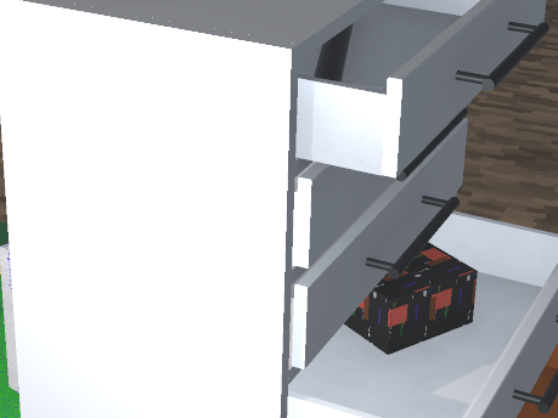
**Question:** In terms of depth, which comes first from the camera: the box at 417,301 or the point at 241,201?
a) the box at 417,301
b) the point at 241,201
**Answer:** b)

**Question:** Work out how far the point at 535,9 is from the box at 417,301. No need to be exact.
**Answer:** 1 foot.

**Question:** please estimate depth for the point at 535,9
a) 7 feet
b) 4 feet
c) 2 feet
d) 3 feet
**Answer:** b)

